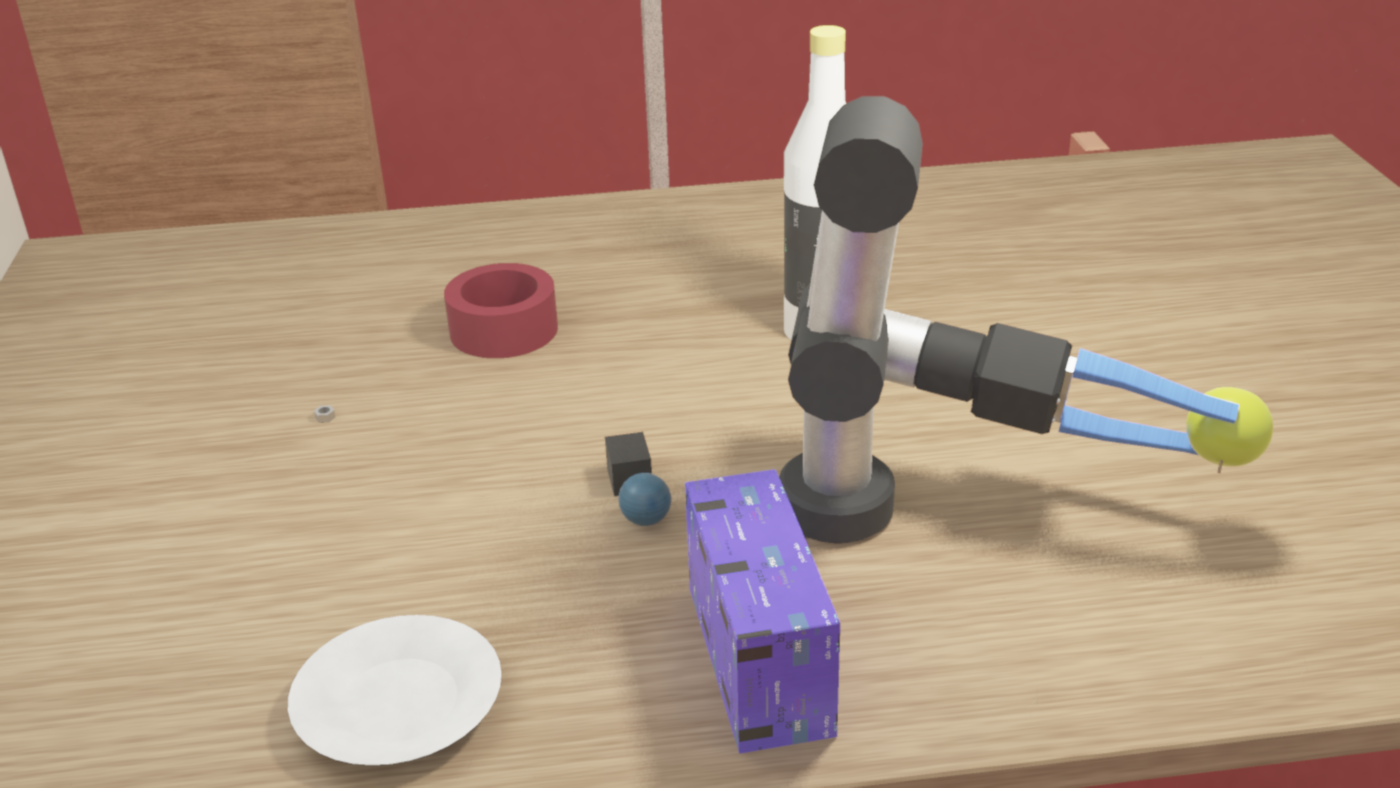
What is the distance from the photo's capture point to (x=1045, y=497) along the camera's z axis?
119.9 centimetres

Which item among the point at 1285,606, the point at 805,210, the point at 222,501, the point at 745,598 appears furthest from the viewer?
the point at 805,210

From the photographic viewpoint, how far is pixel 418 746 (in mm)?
969

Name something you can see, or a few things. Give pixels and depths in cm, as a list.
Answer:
- box (762, 611): 93.8 cm

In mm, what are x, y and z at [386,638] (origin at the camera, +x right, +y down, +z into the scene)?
(-228, 178, 1061)

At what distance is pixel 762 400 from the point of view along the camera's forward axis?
1.336 m

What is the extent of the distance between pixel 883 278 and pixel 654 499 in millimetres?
259

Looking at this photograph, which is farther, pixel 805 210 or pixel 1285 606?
pixel 805 210

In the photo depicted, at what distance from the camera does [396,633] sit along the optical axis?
106.4cm

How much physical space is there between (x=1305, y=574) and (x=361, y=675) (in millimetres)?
707

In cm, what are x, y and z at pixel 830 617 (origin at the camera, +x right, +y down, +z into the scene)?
(8.3, 14.3, 93.1)

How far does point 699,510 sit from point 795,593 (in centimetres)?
11.1

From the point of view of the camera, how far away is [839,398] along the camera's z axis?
108.8cm

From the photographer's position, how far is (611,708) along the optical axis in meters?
1.011

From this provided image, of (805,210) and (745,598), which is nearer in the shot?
(745,598)

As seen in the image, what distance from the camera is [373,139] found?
309.8 centimetres

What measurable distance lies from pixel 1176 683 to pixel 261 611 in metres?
0.672

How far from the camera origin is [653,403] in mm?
1337
